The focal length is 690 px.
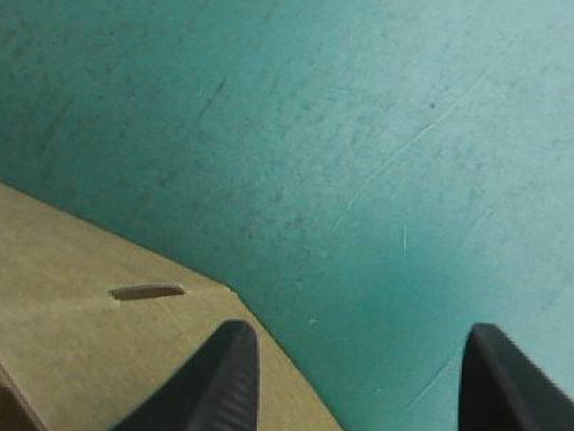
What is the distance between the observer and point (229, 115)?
29.4 centimetres

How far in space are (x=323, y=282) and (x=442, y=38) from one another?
0.369 feet

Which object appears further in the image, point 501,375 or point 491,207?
point 491,207

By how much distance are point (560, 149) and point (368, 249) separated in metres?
0.088

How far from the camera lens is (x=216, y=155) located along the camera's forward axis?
29.5 centimetres

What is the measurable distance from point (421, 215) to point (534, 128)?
58 millimetres

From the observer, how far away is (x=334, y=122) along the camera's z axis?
287 mm

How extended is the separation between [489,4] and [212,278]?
0.529 feet

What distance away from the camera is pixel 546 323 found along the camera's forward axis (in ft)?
0.893

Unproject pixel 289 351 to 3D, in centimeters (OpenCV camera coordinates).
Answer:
(0.1, 5.6, 28.9)

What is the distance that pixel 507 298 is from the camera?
27.5 centimetres

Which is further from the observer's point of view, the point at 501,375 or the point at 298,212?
the point at 298,212

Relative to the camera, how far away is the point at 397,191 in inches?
11.12

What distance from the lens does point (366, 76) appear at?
285 mm

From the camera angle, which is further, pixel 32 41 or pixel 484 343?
pixel 32 41

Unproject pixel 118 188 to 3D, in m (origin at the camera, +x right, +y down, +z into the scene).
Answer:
(-0.071, -0.011, 0.301)

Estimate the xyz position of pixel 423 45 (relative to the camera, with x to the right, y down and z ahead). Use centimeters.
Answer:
(5.6, -7.1, 28.2)

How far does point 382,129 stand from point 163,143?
0.304ft

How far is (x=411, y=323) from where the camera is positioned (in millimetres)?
281

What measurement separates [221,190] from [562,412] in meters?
0.219

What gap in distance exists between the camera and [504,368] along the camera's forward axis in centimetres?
9.9
